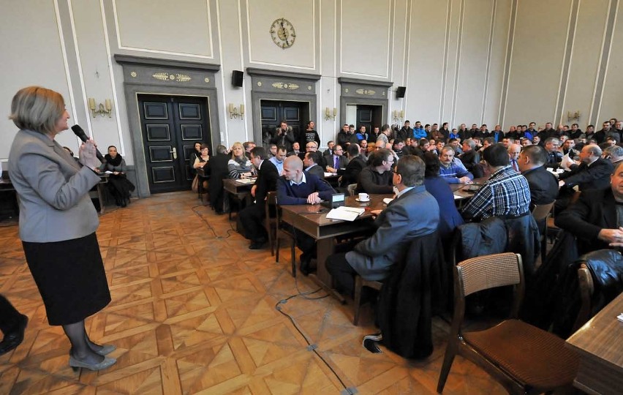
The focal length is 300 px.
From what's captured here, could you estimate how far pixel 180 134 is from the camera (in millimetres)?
7359

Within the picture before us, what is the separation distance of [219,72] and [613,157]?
7397mm

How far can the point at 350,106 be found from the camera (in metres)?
9.73

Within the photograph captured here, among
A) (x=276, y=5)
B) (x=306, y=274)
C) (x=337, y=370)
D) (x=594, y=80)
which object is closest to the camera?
(x=337, y=370)

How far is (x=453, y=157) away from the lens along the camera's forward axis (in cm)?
444

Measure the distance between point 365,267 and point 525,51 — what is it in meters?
13.8

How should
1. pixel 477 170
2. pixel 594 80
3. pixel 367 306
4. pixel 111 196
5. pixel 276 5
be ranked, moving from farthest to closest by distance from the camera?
1. pixel 594 80
2. pixel 276 5
3. pixel 111 196
4. pixel 477 170
5. pixel 367 306

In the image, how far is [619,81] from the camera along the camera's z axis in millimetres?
9594

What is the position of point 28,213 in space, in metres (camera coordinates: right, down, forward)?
(-1.39, 0.08, 1.49)

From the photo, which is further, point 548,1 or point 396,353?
point 548,1

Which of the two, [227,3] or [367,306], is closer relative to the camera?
[367,306]

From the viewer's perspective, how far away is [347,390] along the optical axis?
1.72 m

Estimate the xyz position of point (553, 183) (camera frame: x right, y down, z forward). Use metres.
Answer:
(2.39, -0.13, 2.98)

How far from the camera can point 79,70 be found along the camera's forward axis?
19.4 feet

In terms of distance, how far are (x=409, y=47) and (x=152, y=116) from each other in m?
8.15

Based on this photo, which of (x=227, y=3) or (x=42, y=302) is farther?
(x=227, y=3)

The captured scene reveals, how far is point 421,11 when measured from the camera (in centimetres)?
987

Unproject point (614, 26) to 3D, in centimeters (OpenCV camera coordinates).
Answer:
(958, -539, 955)

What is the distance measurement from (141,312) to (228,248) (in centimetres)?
141

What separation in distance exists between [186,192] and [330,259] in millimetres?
6032

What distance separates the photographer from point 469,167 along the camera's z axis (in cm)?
529

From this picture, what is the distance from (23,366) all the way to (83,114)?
18.5 ft

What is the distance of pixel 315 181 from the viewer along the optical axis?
330 centimetres
